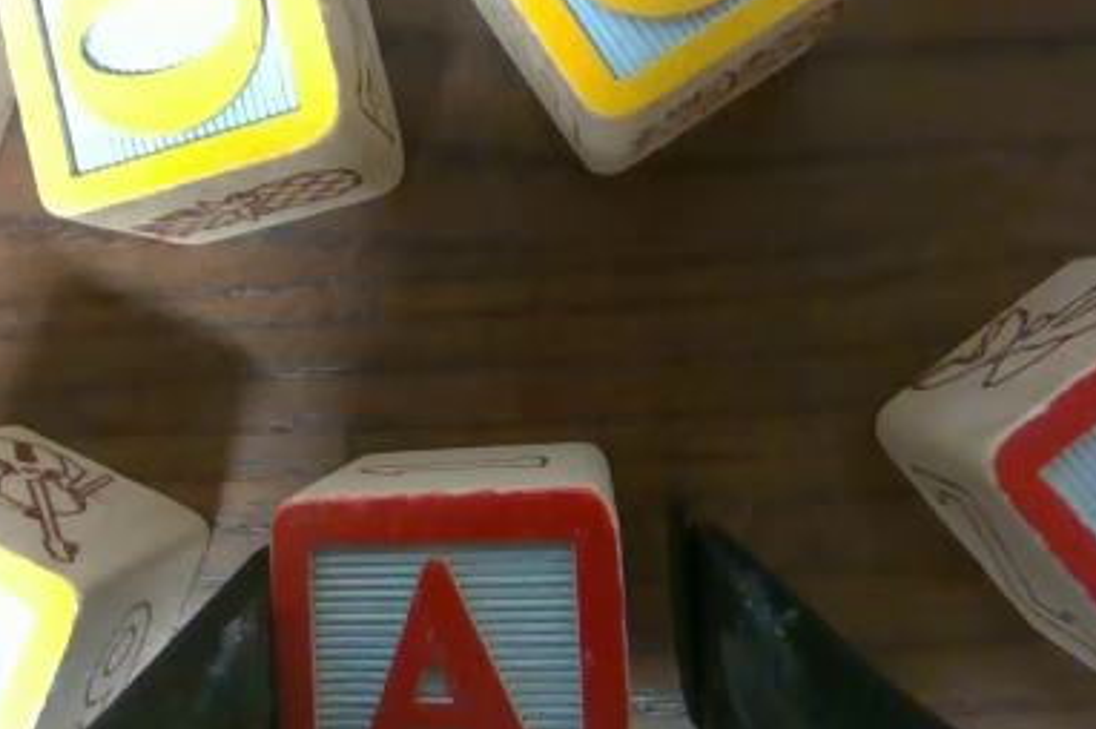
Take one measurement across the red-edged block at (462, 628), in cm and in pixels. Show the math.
Real size ~ 2.9 cm
Edge pixels: (275, 637), (625, 621)
Size in the image = sqrt((625 - 275)**2 + (637 - 621)**2) = 350 px
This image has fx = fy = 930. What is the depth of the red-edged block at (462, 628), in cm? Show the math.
Depth = focal length * real size / size in the image = 930 * 2.9 / 350 = 7.7 cm
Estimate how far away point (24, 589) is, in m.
0.082
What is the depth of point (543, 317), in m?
0.108
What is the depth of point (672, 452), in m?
0.105
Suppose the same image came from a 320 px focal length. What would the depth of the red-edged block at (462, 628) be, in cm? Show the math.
Depth = focal length * real size / size in the image = 320 * 2.9 / 350 = 2.7 cm
